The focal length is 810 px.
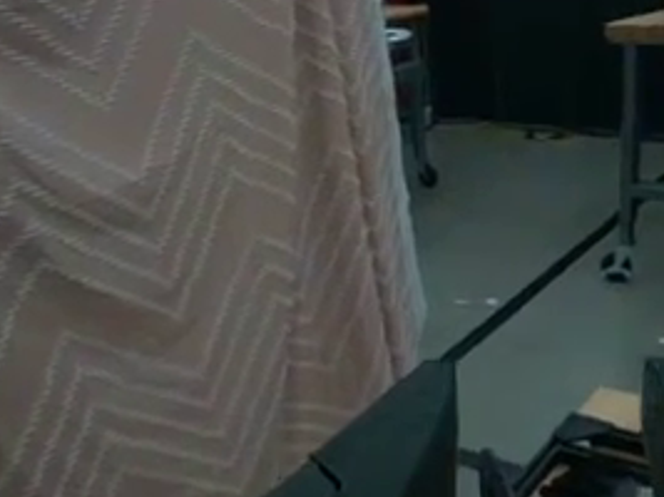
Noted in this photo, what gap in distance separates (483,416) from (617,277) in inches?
44.40

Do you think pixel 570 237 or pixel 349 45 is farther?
pixel 570 237

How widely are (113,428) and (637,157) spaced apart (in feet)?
8.573

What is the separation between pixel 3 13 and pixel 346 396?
901mm

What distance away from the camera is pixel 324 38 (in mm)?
1416

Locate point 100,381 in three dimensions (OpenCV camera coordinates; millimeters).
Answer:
(-314, 186, 1196)

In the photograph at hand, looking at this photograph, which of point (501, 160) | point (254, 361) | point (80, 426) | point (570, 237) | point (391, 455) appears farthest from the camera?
point (501, 160)

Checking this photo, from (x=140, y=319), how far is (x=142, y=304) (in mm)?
22

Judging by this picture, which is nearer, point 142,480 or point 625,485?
point 625,485

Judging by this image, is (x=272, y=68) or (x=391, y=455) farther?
(x=272, y=68)

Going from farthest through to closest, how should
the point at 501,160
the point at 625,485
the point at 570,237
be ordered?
the point at 501,160 > the point at 570,237 > the point at 625,485

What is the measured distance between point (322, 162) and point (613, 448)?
76.8 cm

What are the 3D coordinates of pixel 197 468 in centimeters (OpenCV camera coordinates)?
(-20.6, 34.9, 132.9)

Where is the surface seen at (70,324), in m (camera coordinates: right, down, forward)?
(-0.337, 0.101, 1.143)

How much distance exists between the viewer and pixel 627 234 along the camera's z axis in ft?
10.685

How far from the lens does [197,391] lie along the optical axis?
4.333 feet

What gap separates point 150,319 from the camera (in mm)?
1241

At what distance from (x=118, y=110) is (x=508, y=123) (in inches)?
188.01

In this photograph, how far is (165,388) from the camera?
4.195 feet

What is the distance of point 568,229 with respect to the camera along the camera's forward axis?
3.688 meters

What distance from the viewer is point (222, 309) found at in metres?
1.346

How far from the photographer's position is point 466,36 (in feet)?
18.387

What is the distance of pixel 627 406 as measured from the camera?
1011 millimetres
